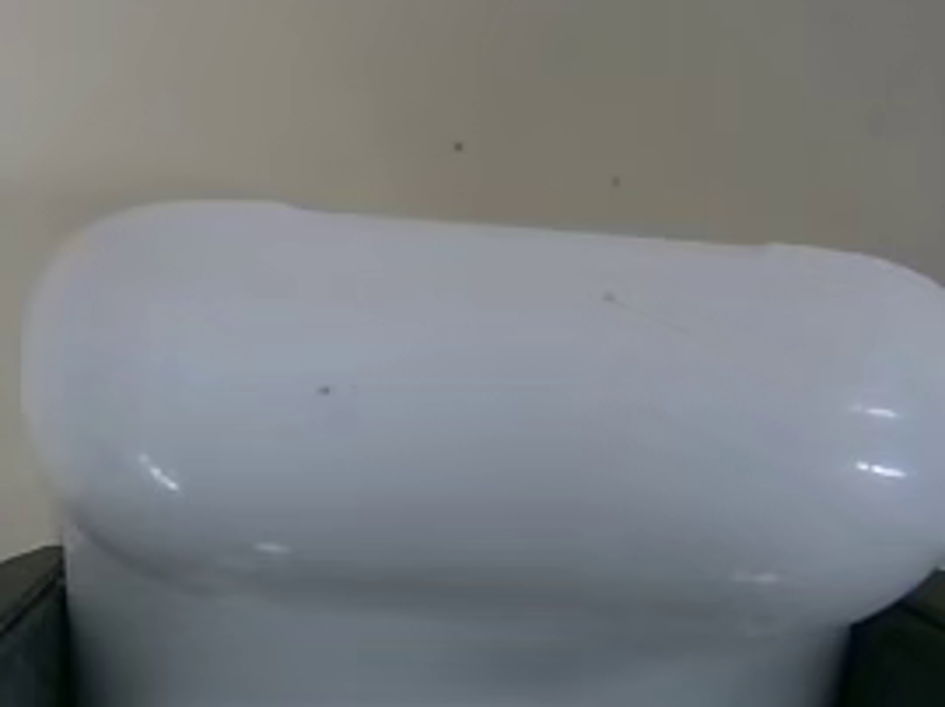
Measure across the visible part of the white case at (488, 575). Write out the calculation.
Actual size ≈ 5.0 cm
Opposite edges: (66, 541), (885, 608)
Size in the image = √((885 − 66)² + (608 − 541)²) = 822 px
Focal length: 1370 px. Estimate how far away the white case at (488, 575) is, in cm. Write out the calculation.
Distance = focal length × actual size ÷ size in the image = 1370 × 5.0 ÷ 822 = 8.3 cm
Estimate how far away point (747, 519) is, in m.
0.074
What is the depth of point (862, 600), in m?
0.080
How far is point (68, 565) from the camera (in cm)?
8.8
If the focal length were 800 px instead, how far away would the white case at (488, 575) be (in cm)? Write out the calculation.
Distance = focal length × actual size ÷ size in the image = 800 × 5.0 ÷ 822 = 4.9 cm
